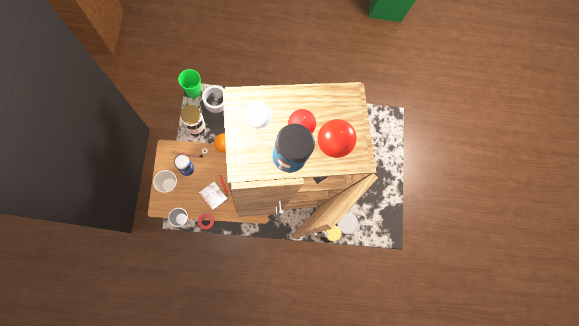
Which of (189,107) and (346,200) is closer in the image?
(346,200)

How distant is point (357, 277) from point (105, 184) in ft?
4.694

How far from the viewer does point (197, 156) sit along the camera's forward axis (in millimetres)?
1446

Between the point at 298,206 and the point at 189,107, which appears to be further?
the point at 298,206

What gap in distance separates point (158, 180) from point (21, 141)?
44.3 centimetres

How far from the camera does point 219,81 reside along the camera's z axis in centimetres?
235.6

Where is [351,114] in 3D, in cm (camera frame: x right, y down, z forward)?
(13.9, -11.0, 84.5)

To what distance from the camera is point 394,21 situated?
2.597 m

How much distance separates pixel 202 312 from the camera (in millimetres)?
2042

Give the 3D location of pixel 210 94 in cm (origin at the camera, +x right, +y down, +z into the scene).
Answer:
(-32.0, -27.8, 151.7)

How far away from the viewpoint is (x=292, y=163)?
716 mm

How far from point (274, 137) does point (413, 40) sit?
212.7 cm

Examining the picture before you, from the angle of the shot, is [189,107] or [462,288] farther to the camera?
[462,288]

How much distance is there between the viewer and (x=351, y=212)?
147.1 cm

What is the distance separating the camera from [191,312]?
2.036 metres

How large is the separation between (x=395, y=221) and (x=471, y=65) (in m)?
1.648

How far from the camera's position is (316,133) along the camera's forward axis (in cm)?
82.5
